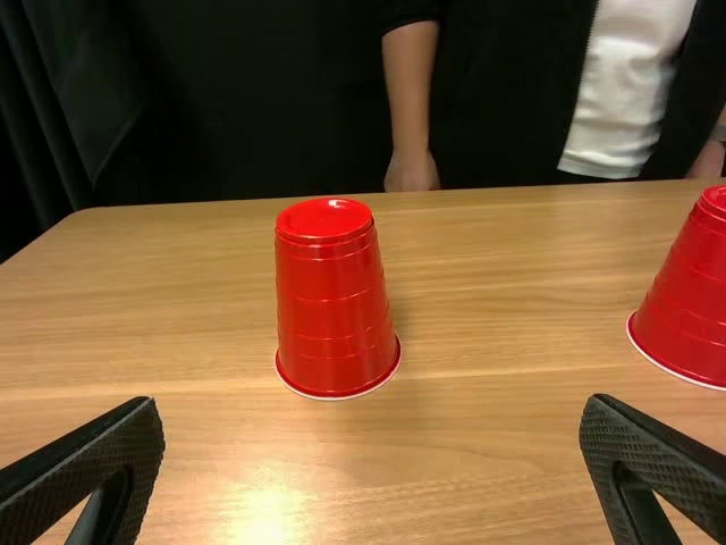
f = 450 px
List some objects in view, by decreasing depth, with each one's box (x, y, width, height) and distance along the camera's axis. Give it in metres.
- black curtain: [0, 0, 391, 232]; 0.639 m
- red plastic cup: [627, 186, 99, 203]; 0.292 m
- red plastic cup: [276, 198, 126, 202]; 0.278 m

